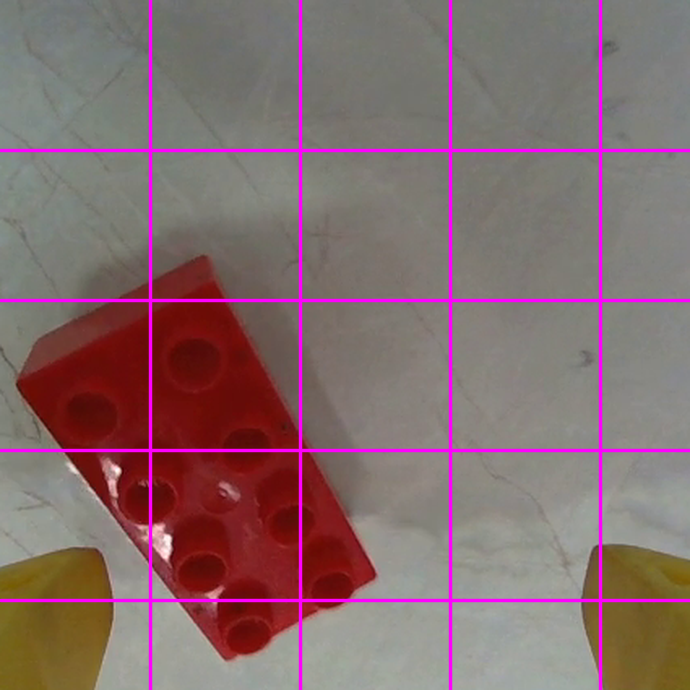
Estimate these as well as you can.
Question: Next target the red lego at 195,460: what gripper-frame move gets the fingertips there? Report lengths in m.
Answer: 0.023 meters left / 0.012 meters up / 0.013 meters forward

